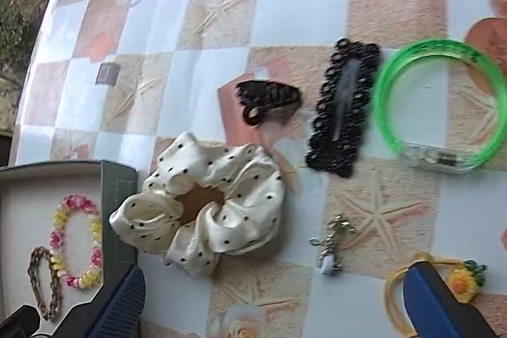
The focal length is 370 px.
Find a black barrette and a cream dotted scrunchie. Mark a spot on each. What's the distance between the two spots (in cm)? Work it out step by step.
Black barrette: pixel (260, 98), depth ≈ 21.5 cm
Cream dotted scrunchie: pixel (234, 226), depth ≈ 20.2 cm
Offset across the image ≈ 7.4 cm
Depth offset = 21.5 − 20.2 = 1.3 cm
Straight-line distance = √(offset across the image² + depth offset²) = √(7.4² + 1.3²) = 7.5 cm
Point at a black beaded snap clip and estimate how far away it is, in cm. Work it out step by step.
Location: (344, 92)
Edge pixels: (319, 101), (365, 112)
Size in pixels = √((365 − 319)² + (112 − 101)²) = 47 px
Actual size ≈ 2.7 cm
Distance = focal length × actual size / size in pixels = 370 × 2.7 / 47 = 21.3 cm
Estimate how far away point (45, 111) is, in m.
0.31
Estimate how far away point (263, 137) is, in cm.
23.1
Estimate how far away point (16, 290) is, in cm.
30.0
